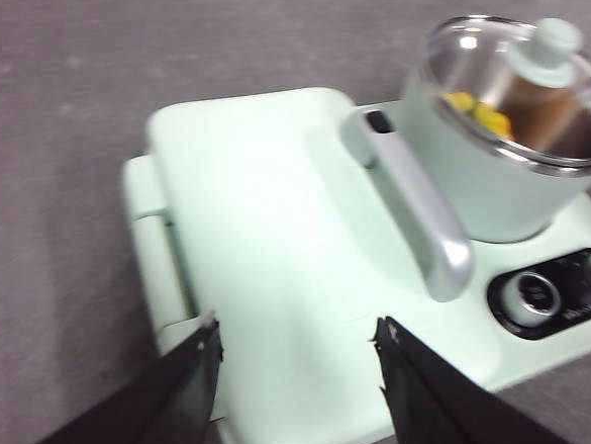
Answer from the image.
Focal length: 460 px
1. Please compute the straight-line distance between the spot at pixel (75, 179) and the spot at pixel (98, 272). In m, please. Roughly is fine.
0.09 m.
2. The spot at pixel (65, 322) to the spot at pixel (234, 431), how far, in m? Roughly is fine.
0.17 m.
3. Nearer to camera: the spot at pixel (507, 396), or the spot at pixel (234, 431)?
The spot at pixel (234, 431).
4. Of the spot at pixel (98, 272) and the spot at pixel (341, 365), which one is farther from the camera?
The spot at pixel (98, 272).
